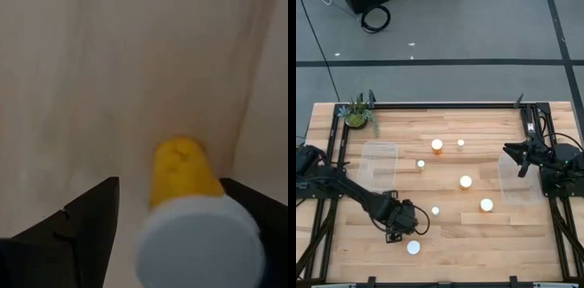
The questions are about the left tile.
Right now, the white cap at 199,243 is 0.057 m from the gripper tips.
